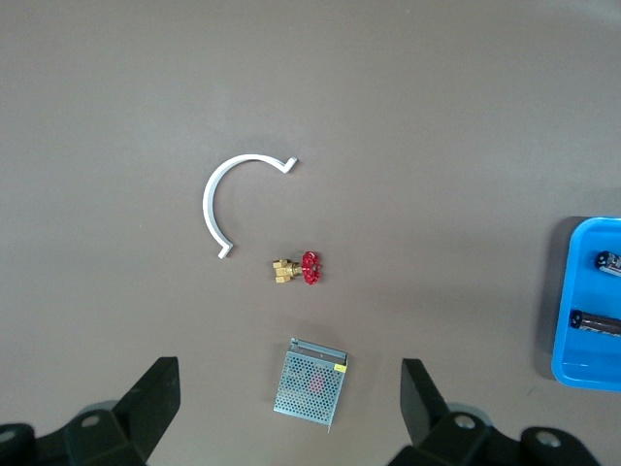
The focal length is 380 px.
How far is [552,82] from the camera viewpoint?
21.54 inches

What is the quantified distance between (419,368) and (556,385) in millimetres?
621

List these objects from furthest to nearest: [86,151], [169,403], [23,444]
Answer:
[86,151]
[169,403]
[23,444]

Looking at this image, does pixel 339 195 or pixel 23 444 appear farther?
pixel 339 195

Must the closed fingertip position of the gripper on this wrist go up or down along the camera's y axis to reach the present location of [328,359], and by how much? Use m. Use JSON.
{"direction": "down", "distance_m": 0.136}

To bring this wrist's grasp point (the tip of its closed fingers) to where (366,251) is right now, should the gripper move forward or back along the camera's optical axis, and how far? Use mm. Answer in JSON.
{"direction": "forward", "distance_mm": 444}

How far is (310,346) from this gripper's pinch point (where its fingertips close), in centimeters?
48.4

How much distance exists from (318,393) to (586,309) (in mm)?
445

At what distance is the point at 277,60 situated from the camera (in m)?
0.58

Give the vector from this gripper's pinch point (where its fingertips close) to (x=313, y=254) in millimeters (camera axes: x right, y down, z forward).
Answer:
(11, -35, 426)

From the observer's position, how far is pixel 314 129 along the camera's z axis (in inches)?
23.19

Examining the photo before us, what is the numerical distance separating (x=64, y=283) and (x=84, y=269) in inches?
1.96

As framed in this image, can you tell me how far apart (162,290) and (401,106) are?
1.637 ft

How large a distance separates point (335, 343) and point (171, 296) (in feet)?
0.96

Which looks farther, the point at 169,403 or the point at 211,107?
the point at 211,107

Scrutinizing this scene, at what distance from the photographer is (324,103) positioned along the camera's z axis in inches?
22.92

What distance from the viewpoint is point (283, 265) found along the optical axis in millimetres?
602

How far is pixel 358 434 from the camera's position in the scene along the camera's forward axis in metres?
0.65

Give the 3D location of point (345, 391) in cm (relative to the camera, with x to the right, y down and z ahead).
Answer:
(5.5, 26.5, 64.4)

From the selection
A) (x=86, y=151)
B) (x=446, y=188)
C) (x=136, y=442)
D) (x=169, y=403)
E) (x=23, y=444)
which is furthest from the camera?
(x=86, y=151)

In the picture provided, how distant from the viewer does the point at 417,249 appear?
599mm

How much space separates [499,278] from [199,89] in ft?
1.85

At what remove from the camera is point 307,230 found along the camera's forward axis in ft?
2.01

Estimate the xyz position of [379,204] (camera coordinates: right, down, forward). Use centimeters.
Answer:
(10.5, -5.2, 59.5)

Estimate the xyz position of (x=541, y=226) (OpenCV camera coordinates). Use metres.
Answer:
(0.352, -0.016, 0.576)

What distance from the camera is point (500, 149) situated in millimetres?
567
